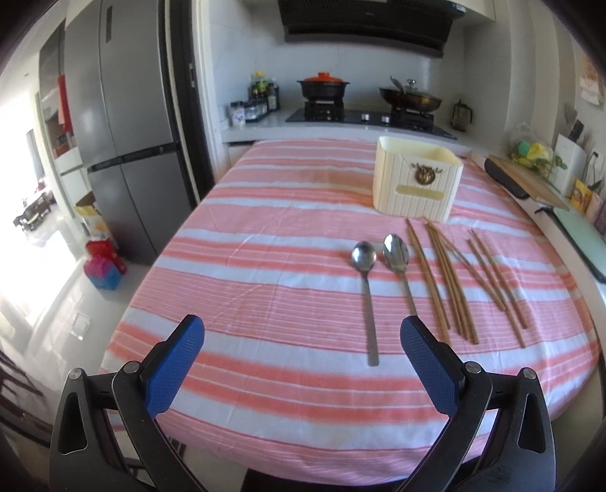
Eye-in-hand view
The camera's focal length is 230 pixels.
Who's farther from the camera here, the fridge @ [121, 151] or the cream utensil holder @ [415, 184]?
fridge

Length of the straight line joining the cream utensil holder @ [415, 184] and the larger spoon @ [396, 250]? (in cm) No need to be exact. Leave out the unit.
14

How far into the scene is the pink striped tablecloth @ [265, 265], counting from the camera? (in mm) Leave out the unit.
332

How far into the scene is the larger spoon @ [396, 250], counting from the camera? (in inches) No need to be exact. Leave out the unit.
13

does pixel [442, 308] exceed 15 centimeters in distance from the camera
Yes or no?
yes

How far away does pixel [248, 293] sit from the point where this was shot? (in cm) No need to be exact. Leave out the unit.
29

